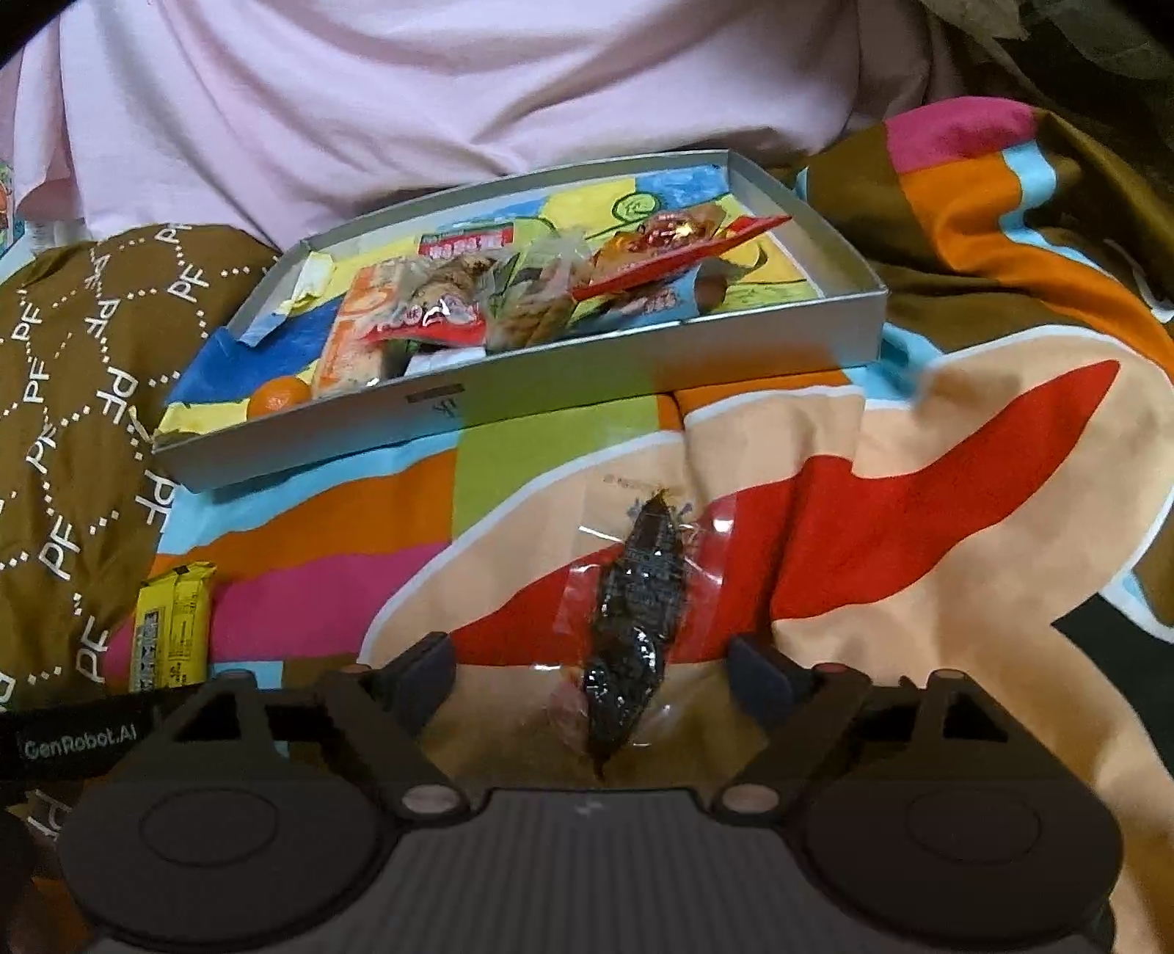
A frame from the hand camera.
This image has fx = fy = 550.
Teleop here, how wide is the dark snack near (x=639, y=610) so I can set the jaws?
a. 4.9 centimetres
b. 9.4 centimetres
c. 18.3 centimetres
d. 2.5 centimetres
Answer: d
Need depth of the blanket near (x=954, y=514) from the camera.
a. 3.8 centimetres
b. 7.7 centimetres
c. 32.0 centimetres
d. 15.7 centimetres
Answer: d
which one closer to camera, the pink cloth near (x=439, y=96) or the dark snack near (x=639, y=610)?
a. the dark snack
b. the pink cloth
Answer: a
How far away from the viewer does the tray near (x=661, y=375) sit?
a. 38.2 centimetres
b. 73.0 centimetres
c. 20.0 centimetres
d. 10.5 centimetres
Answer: c
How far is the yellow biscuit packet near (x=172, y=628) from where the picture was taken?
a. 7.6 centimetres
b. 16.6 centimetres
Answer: b
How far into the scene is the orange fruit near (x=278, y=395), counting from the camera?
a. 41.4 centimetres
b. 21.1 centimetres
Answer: b
